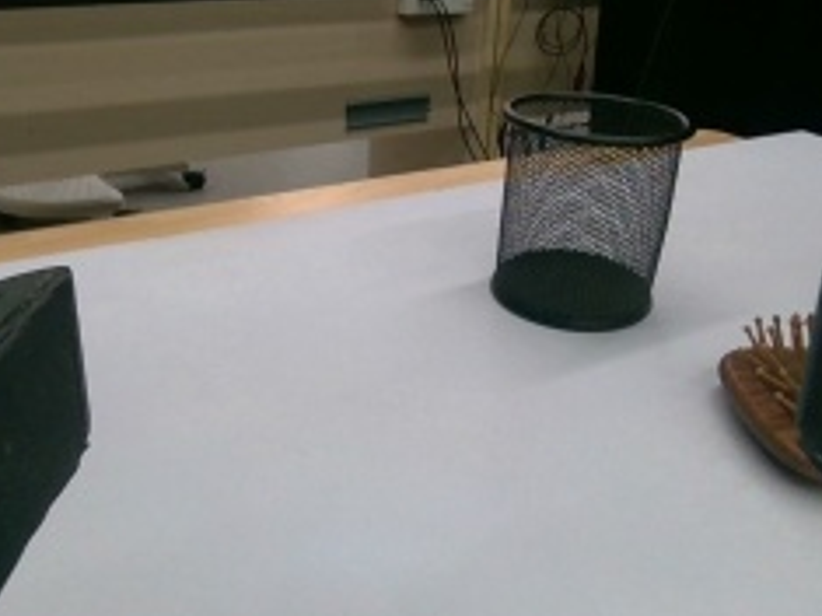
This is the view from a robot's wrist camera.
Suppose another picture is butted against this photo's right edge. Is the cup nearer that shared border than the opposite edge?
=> Yes
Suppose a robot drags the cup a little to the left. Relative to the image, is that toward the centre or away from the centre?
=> Toward the centre
